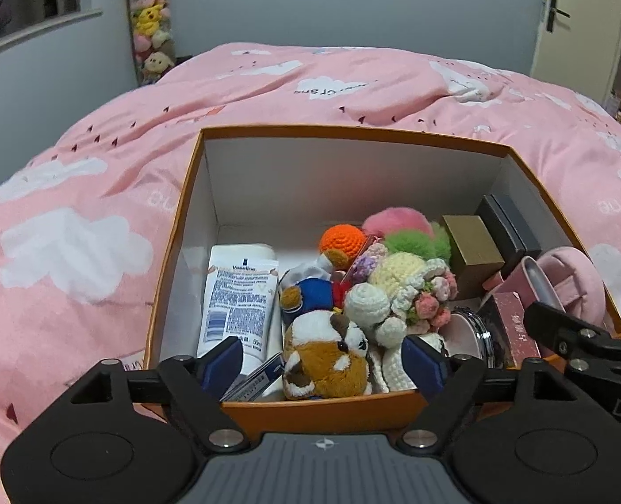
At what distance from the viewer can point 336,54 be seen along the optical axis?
0.735 metres

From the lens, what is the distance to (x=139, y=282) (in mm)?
212

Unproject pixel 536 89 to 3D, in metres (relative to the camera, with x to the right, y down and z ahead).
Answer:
(0.880, -0.654, 0.951)

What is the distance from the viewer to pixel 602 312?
159 millimetres

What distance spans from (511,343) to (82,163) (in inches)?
22.71

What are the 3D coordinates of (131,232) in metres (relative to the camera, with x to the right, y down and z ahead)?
(-0.145, -0.017, 0.238)

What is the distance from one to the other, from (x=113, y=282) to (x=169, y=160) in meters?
0.178

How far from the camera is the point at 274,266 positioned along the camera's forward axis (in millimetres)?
272

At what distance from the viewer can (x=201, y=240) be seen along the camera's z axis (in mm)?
254

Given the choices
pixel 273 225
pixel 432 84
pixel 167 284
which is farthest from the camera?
pixel 432 84

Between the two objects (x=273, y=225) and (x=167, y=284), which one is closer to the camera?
(x=167, y=284)

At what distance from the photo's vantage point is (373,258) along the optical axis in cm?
24.9

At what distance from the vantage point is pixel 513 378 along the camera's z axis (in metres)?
0.079

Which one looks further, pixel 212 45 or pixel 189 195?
pixel 212 45

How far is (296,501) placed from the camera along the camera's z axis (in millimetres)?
43

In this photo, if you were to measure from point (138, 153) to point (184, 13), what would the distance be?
197.8 cm

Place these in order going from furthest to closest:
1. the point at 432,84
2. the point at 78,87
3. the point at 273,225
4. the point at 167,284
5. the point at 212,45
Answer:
the point at 212,45, the point at 78,87, the point at 432,84, the point at 273,225, the point at 167,284

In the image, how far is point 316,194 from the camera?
1.037 ft

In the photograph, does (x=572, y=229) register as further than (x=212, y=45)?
No

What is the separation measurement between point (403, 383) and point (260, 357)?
9.5cm

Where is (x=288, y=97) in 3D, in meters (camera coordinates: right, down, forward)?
(-0.047, -0.307, 0.604)

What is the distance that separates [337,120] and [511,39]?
2.060m

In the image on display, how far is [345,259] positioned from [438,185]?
0.143 m
